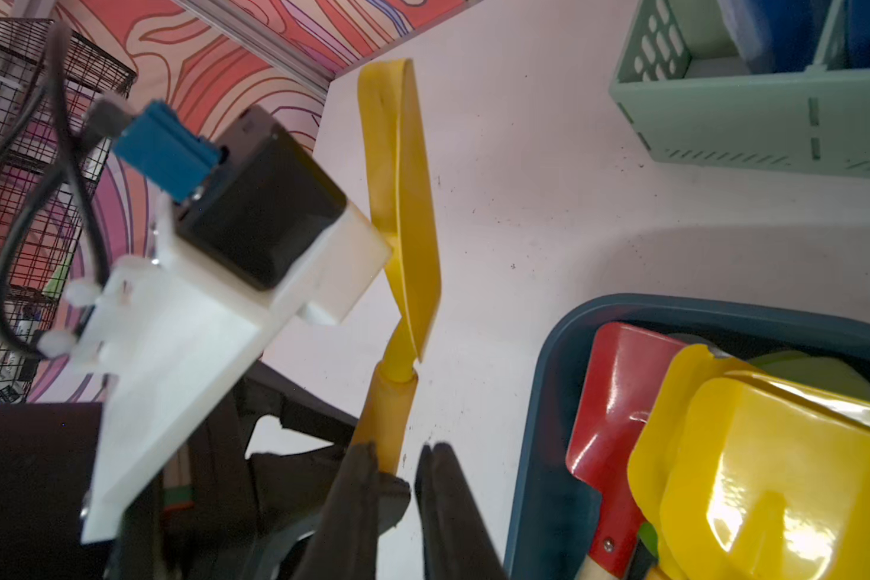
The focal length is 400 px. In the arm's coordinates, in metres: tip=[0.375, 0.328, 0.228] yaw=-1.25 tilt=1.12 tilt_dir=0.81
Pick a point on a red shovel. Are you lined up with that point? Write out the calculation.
Red shovel: at (629, 360)
Where the gripper would land if lowered straight down: (632, 461)
Error right in the image ≈ 0.006 m
Error up in the image ≈ 0.046 m
Image right, in the arm's axes = (cos(yaw), sin(yaw)) = (cos(-1.25), sin(-1.25)) = (0.315, -0.949)
Image up, in the arm's axes = (-sin(yaw), cos(yaw)) = (0.949, 0.315)
Move = error right · image right + error up · image up = 0.006 · (0.315, -0.949) + 0.046 · (0.949, 0.315) = (0.046, 0.009) m
Target = tip + move = (0.375, 0.328) + (0.046, 0.009) = (0.421, 0.337) m
Distance to move = √(0.046² + 0.009²) = 0.047 m
Lined up (within 0.02 m)? 0.047 ≥ 0.02, so no
